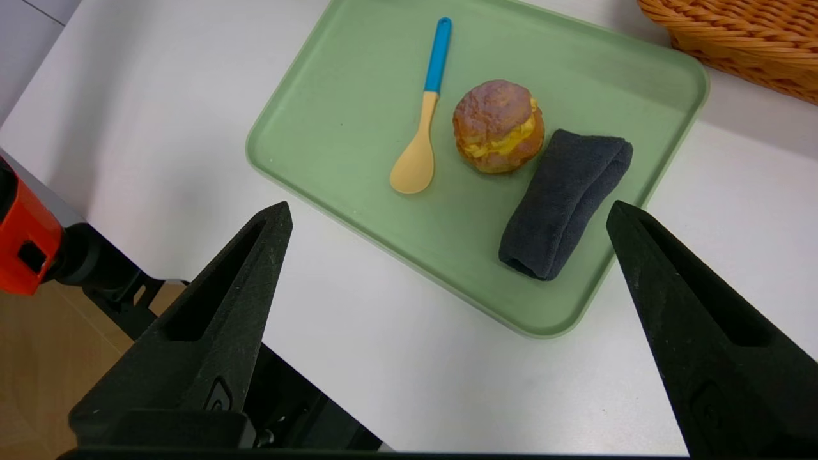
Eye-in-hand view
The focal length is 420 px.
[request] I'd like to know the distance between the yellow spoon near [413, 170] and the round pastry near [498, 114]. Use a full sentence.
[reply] From the yellow spoon near [413, 170] to the round pastry near [498, 114] it is 10.2 cm.
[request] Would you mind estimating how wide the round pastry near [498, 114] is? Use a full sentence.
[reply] The real-world width of the round pastry near [498, 114] is close to 7.3 cm.
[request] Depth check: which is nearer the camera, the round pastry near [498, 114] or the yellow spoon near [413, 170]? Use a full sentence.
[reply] For the round pastry near [498, 114] versus the yellow spoon near [413, 170], closer to the camera is the round pastry.
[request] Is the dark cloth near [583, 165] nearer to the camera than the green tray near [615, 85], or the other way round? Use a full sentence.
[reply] Depth-wise, of the green tray near [615, 85] and the dark cloth near [583, 165], the nearer is the dark cloth.
